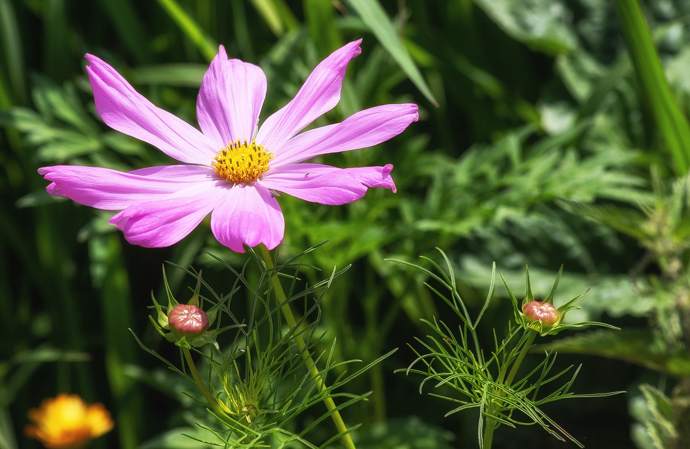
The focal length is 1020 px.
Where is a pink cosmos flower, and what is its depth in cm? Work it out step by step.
Position in the image: (229, 155)
Endpoints: (49, 180), (416, 116)
Apparent span = √((416 − 49)² + (180 − 116)²) = 373 px
Real span ≈ 7.4 cm
Depth = focal length × real span ÷ apparent span = 1020 × 7.4 ÷ 373 = 20.2 cm
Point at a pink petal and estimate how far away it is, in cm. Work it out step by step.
Position in the image: (123, 183)
Endpoints: (47, 187), (218, 180)
Apparent span = √((218 − 47)² + (187 − 180)²) = 171 px
Real span ≈ 3.2 cm
Depth = focal length × real span ÷ apparent span = 1020 × 3.2 ÷ 171 = 19.1 cm
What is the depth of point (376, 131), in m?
0.193
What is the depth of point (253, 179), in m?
0.208
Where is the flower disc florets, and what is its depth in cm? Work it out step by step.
Position in the image: (242, 162)
Endpoints: (212, 165), (274, 157)
Apparent span = √((274 − 212)² + (165 − 157)²) = 63 px
Real span ≈ 1.3 cm
Depth = focal length × real span ÷ apparent span = 1020 × 1.3 ÷ 63 = 21.0 cm
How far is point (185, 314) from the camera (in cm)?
18.0
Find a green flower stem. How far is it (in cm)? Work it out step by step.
Position in the image: (509, 380)
Endpoints: (482, 448), (532, 330)
Apparent span = √((532 − 482)² + (448 − 330)²) = 128 px
Real span ≈ 2.4 cm
Depth = focal length × real span ÷ apparent span = 1020 × 2.4 ÷ 128 = 19.1 cm
